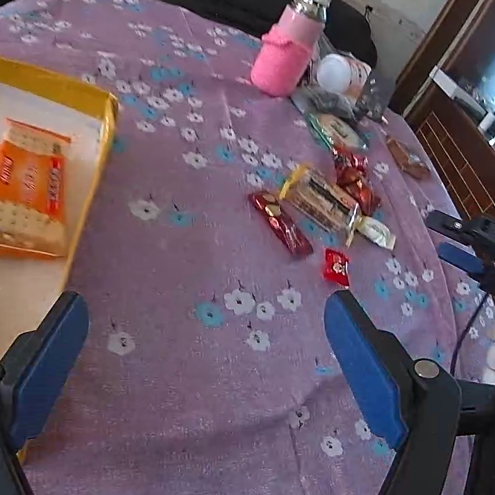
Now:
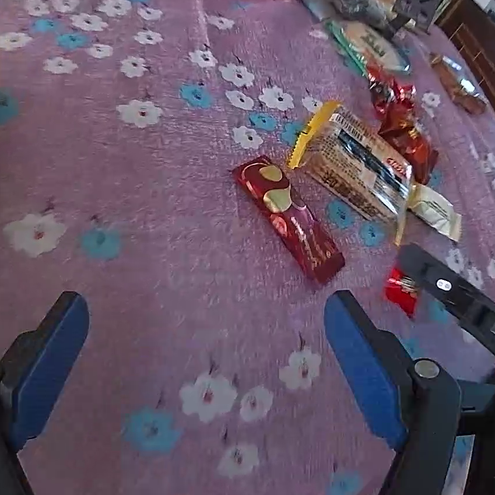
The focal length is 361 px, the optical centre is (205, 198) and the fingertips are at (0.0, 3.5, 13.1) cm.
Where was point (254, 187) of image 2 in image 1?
[260, 203]
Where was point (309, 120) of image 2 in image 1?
[291, 174]
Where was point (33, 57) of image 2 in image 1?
[128, 119]
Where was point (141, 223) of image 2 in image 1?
[201, 213]
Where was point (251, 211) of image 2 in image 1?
[258, 215]
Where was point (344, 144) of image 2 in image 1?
[313, 187]
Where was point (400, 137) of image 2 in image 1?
[351, 186]
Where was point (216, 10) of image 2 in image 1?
[234, 103]
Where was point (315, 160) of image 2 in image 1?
[294, 194]
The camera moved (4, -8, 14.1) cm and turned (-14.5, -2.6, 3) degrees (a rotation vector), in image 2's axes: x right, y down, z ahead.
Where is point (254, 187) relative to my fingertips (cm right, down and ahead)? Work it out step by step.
Match in image 1: (260, 203)
Lens distortion: small
With the camera's turn undone = (260, 203) rotated by (14.5, 2.6, -3) degrees = (277, 106)
Disparity in y = 106 - 187 = -81 px
Pixels from centre = 106 - 198 = -92 px
Depth = (focal length * move down - pixels from centre * move ahead) / disparity = (361 * (-8) - (-92) * 14.1) / (-81) = (-2888 - (-1297.2)) / (-81) = -1590.8 / (-81) = 19.6 cm
Right of the camera = (x - centre x) * depth / focal length = (254 - 205) * 19.6 / 361 = 2.7 cm
Down from the camera = (y - centre y) * depth / focal length = (187 - 198) * 19.6 / 361 = -0.6 cm
From the fingertips = (right, down, depth) - fingertips = (2.7, -0.6, 19.6) - (0.0, 3.5, 13.1) = (2.7, -4.1, 6.5) cm
Would closing now pinch that exact spot? no
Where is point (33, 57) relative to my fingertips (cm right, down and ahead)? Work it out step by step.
Match in image 1: (128, 119)
Lens distortion: too large to triangulate
Depth by eye ~ 20.6 cm
Right of the camera ~ -11.4 cm
Down from the camera ~ -9.4 cm
From the fingertips = (right, down, depth) - fingertips = (-11.4, -9.4, 20.6) - (0.0, 3.5, 13.1) = (-11.4, -12.9, 7.5) cm
Would closing now pinch that exact spot? no
